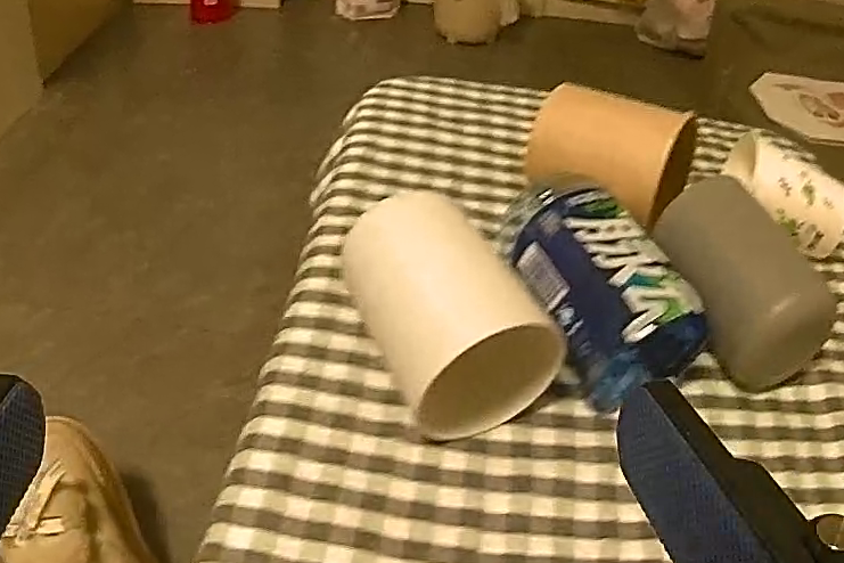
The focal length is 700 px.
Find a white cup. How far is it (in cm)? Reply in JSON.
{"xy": [458, 327], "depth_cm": 26.1}
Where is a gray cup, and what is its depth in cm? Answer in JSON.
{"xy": [768, 307], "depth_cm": 28.1}
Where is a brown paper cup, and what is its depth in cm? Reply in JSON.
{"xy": [636, 147], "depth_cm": 36.3}
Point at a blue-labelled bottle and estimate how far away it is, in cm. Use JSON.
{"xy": [629, 317], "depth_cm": 27.1}
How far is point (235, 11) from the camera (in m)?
2.010
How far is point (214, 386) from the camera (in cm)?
92.2
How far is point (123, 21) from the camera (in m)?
1.949
